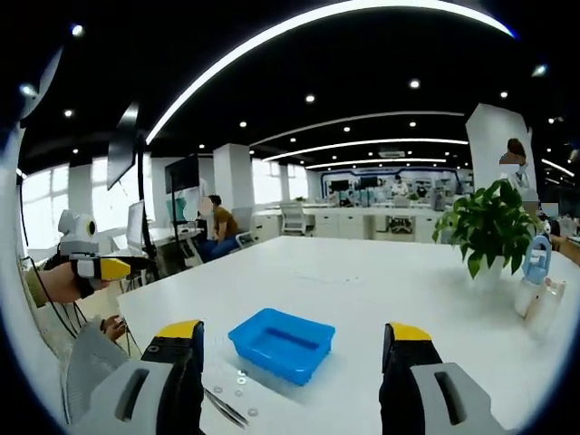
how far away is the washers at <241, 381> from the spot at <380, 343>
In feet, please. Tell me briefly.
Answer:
~1 foot
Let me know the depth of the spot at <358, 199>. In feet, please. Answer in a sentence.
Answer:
I'd estimate 17 feet.
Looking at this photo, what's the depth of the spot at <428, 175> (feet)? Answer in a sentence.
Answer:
I'd say 15 feet.
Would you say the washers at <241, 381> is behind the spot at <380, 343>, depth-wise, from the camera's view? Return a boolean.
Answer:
false
